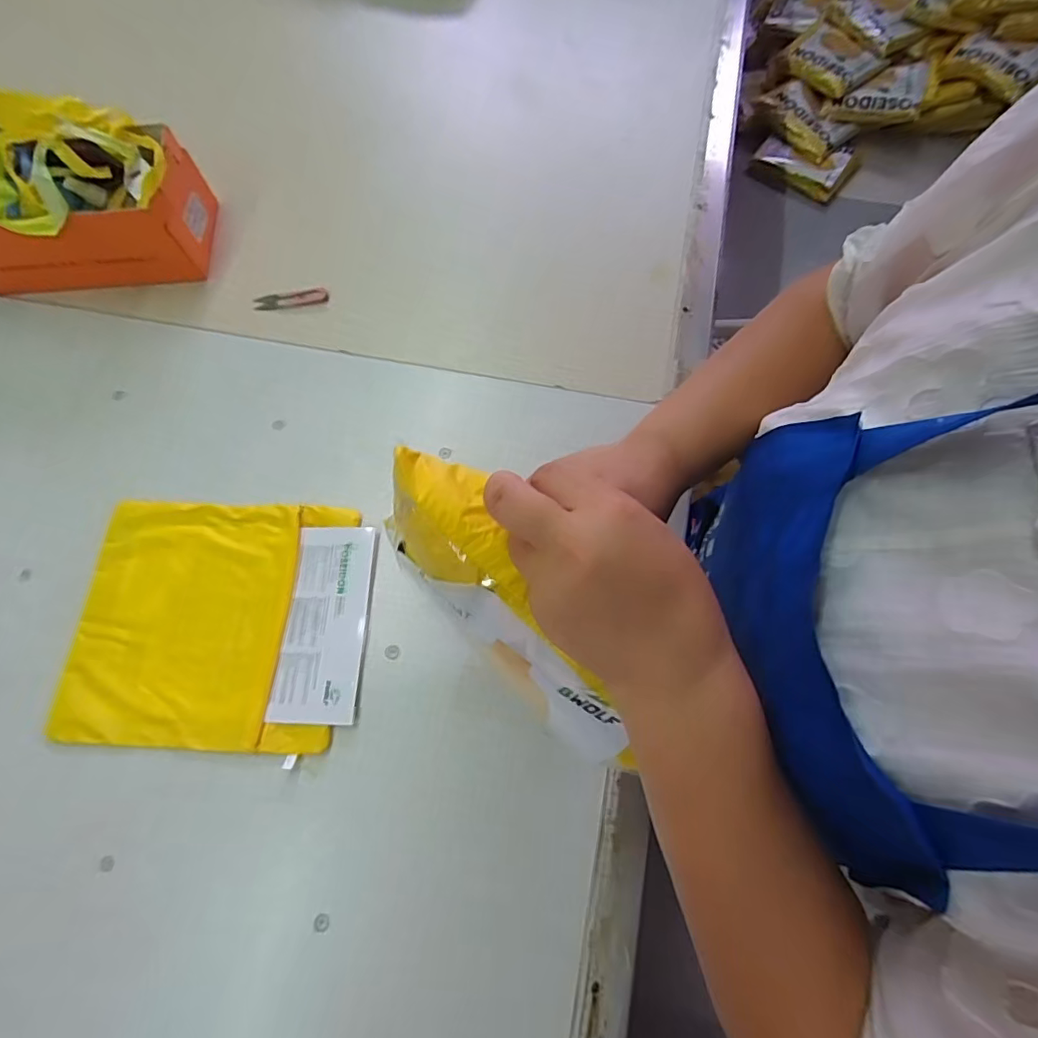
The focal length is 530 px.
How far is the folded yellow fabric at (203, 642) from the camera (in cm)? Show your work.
Edges: (46, 730), (331, 730)
Real span ≈ 30.9 cm
Span in pixels = 331 − 46 = 285 px
Distance = focal length × real span / span in pixels = 530 × 30.9 / 285 = 57.5 cm
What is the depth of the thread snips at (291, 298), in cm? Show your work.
Edges: (254, 306), (329, 295)
Real span ≈ 10.2 cm
Span in pixels = √((329 − 254)² + (306 − 295)²) = 76 px
Distance = focal length × real span / span in pixels = 530 × 10.2 / 76 = 71.1 cm
